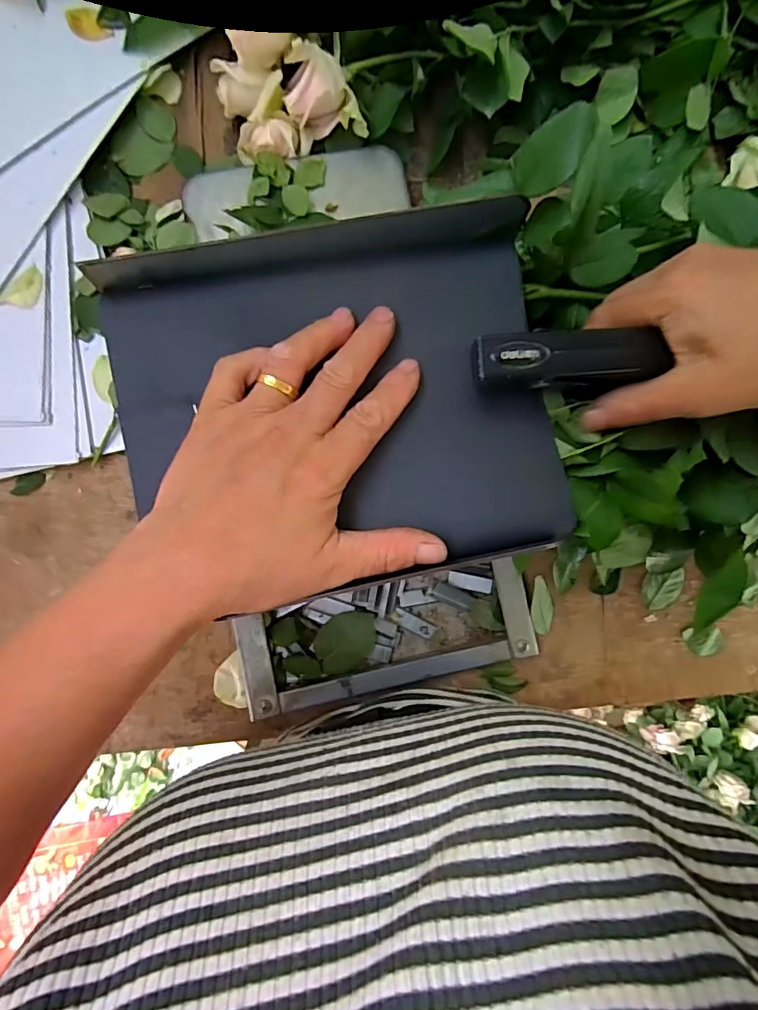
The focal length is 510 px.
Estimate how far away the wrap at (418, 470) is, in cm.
25.4
